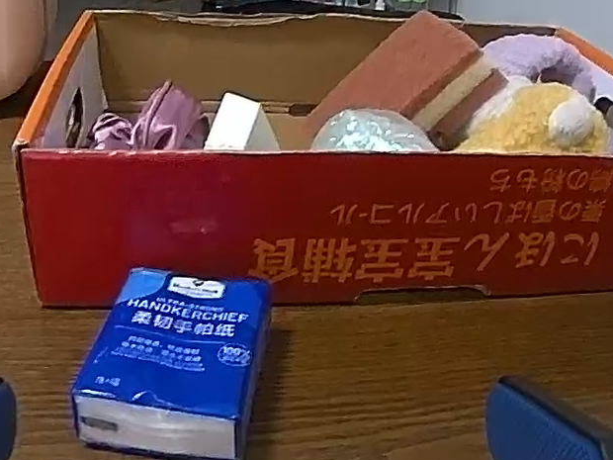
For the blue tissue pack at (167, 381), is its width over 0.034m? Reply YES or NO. YES.
